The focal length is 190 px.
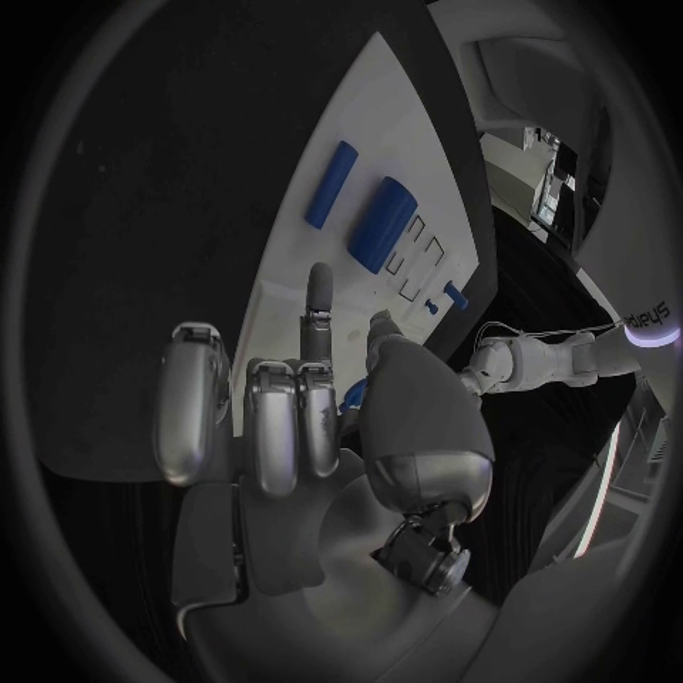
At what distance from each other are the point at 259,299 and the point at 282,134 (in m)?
0.10

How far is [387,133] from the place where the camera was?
0.11 meters

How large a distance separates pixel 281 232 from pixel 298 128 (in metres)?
0.06

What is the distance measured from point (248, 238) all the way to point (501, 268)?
62.58 inches

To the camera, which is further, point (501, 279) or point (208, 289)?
point (501, 279)

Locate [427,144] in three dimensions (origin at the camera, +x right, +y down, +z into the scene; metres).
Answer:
(0.085, -0.148, 0.132)

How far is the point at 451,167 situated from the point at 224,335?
28.0 cm

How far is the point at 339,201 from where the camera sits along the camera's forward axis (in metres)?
0.14

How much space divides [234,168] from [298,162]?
0.04 m

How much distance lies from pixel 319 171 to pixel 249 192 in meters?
0.05

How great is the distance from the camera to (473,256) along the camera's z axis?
30.1 cm

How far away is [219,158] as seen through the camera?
0.08 metres

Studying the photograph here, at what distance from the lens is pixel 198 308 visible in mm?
132

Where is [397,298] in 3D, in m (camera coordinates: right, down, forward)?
(0.083, -0.047, 0.253)

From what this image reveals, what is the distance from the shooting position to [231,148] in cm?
8.3

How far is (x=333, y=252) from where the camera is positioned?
0.16 m

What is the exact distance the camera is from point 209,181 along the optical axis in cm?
8.8

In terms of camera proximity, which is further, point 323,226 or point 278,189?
point 323,226

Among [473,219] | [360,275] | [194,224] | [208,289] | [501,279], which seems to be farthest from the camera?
[501,279]

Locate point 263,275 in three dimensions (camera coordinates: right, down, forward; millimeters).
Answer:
(-58, -42, 143)

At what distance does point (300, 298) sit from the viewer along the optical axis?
0.539 ft

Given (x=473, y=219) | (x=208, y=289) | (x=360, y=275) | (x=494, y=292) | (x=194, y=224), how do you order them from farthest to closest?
1. (x=494, y=292)
2. (x=473, y=219)
3. (x=360, y=275)
4. (x=208, y=289)
5. (x=194, y=224)

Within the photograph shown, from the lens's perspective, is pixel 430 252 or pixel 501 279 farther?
pixel 501 279
